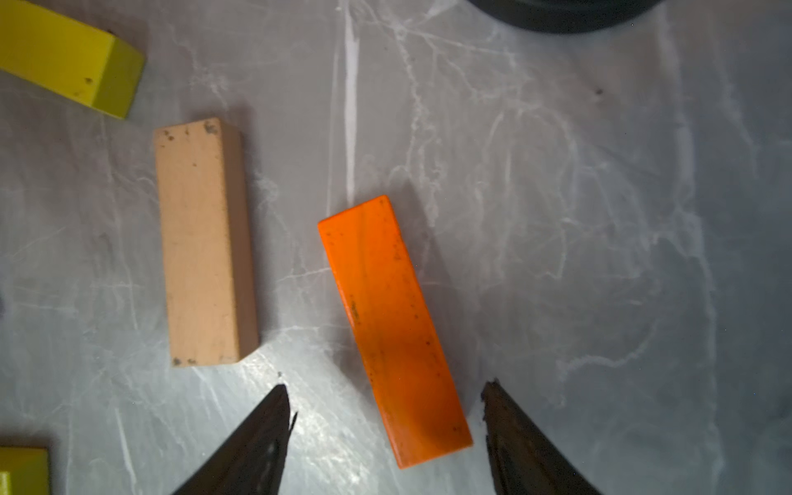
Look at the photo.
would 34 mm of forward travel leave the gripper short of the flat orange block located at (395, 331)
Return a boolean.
False
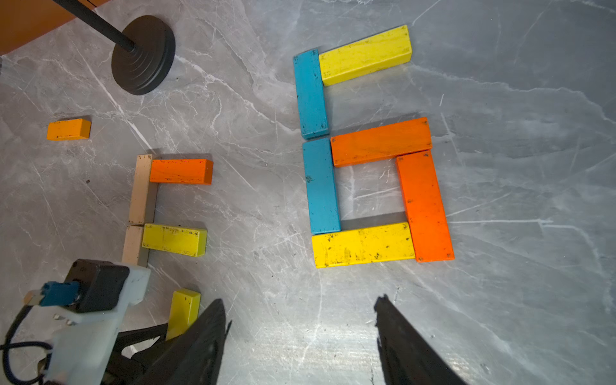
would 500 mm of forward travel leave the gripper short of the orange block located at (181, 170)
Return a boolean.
False
